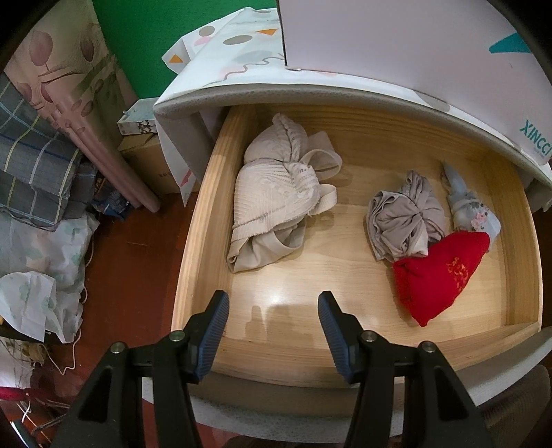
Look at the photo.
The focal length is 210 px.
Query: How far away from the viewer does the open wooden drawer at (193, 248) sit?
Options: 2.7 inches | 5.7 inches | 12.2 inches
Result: 5.7 inches
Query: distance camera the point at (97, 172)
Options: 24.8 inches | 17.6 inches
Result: 17.6 inches
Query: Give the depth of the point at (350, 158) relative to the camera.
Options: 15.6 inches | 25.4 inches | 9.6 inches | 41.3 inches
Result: 9.6 inches
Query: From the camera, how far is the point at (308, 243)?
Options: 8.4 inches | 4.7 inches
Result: 8.4 inches
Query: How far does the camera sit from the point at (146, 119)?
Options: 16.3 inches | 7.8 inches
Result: 16.3 inches
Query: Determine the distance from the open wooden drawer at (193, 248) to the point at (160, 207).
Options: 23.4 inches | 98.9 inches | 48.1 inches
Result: 23.4 inches
